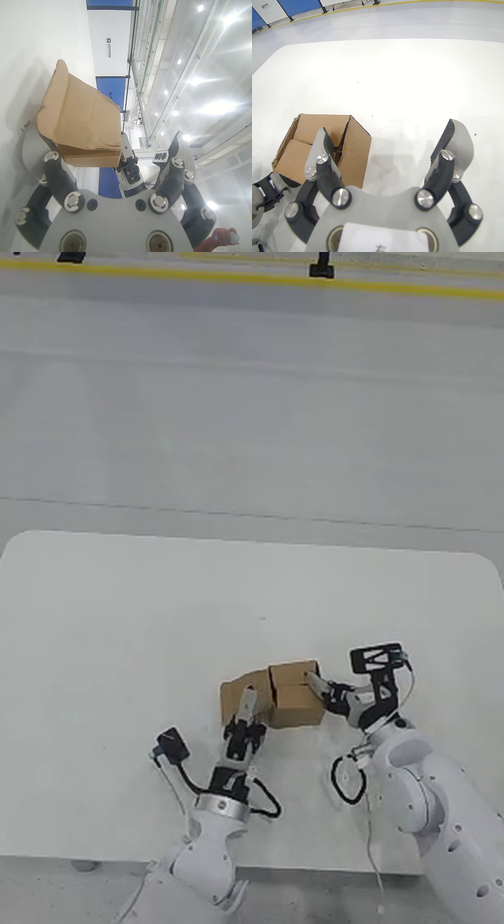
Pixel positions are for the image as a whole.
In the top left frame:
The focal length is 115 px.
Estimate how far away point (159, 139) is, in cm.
685.8
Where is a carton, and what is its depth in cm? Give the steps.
Pixel: (82, 114)
Edge pixels: (44, 95), (119, 156)
Apparent size = sqrt((119 - 44)^2 + (156 - 95)^2) = 97 px
Physical size: about 8.9 cm
Depth = focal length * physical size / apparent size = 115 * 8.9 / 97 = 10.6 cm
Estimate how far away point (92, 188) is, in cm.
37.7
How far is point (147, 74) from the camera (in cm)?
607.9
